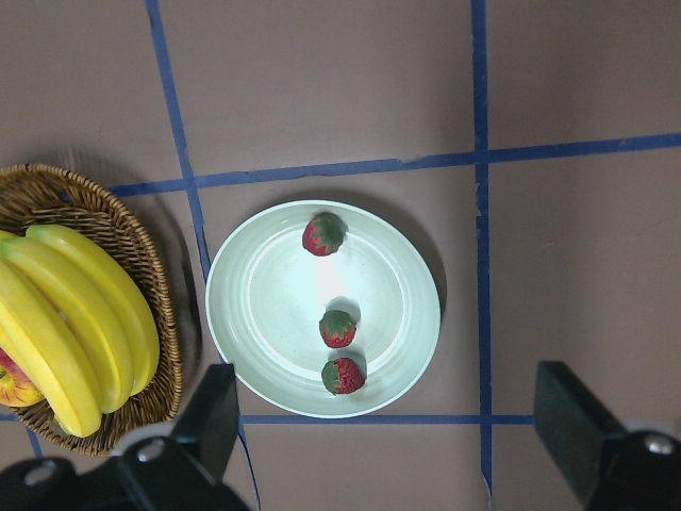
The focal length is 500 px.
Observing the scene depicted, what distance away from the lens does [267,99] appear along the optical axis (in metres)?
0.39

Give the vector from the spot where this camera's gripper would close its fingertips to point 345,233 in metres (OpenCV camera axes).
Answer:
(-0.014, -0.055, 0.247)

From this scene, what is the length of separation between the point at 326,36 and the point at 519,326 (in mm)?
279

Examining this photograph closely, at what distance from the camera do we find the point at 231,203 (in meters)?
0.42

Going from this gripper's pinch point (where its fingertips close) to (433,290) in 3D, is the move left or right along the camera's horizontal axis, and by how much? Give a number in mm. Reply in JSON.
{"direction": "right", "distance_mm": 56}

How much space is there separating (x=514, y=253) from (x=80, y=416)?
361 millimetres

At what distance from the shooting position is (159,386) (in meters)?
0.47

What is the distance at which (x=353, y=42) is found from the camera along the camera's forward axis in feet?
1.20

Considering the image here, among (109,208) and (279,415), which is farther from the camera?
(279,415)

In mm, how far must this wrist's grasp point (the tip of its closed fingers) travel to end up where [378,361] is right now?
286

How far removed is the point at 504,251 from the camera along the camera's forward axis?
1.316 ft

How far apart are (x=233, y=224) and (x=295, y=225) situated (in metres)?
0.06

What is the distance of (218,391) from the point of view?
126 mm

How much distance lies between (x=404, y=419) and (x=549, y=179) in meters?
0.25

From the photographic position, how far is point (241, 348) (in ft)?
1.47

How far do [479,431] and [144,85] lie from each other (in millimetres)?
417

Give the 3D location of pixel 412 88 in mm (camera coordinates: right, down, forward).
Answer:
(47, -123, 371)

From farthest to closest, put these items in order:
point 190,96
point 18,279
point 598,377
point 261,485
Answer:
point 261,485
point 598,377
point 190,96
point 18,279

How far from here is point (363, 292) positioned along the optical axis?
425mm

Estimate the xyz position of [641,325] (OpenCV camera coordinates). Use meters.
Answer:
(0.239, 0.058, 0.405)

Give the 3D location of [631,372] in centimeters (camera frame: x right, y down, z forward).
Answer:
(23.9, 10.0, 41.9)

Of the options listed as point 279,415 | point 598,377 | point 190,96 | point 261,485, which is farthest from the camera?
point 261,485

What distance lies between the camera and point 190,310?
0.46m

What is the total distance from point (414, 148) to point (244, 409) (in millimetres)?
298

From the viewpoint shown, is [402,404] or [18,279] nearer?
[18,279]

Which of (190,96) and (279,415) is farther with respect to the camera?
(279,415)

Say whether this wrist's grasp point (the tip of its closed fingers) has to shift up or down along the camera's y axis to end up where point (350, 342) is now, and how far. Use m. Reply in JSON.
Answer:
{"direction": "down", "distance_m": 0.036}
